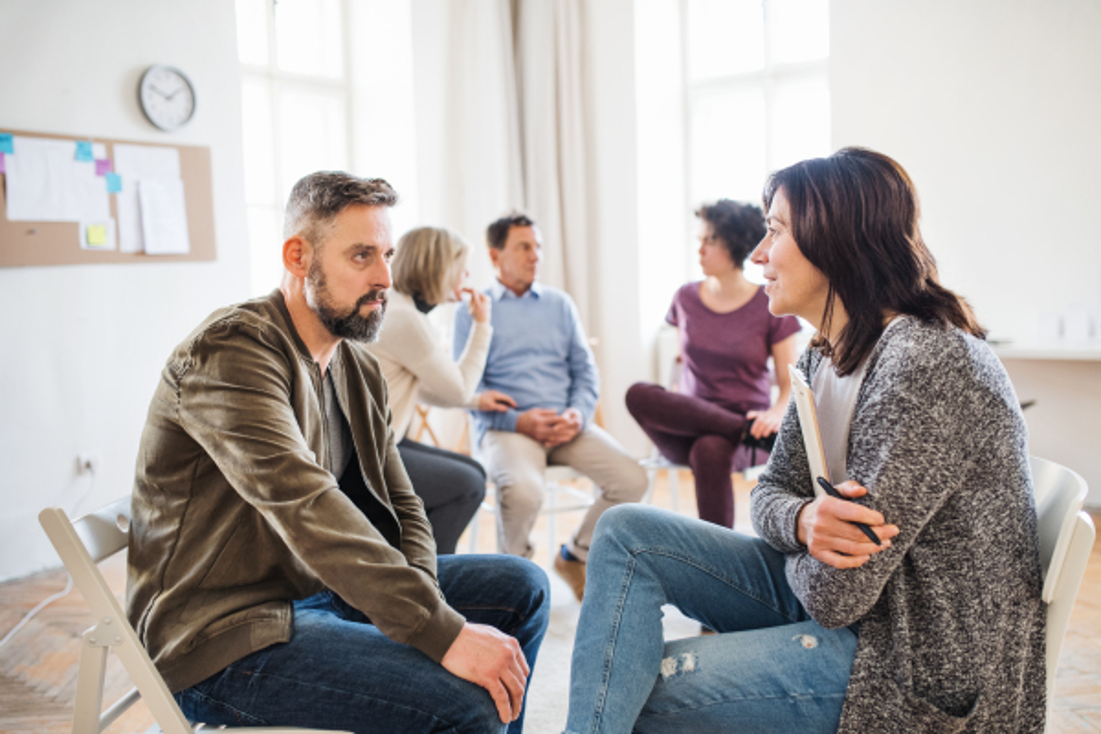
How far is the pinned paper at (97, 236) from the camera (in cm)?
330.3
